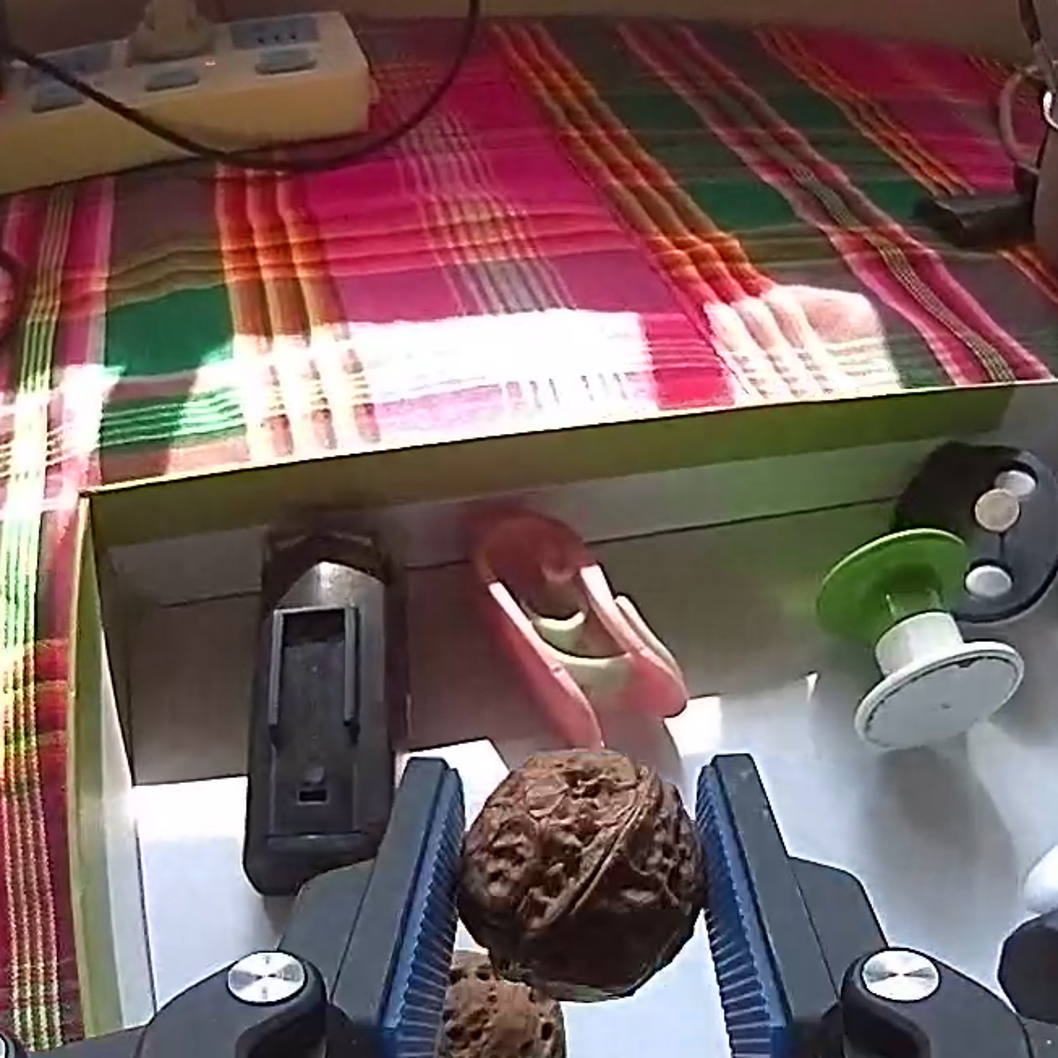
[request] Does the walnut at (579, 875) lie closer to the camera than the pink clip, or farther from it?
[reply] Closer.
[request] Check this for me: is the pink clip narrower than 0.4 in?
[reply] Nope.
[request] On screen, must the pink clip move down or up to reach the walnut?
[reply] Down.
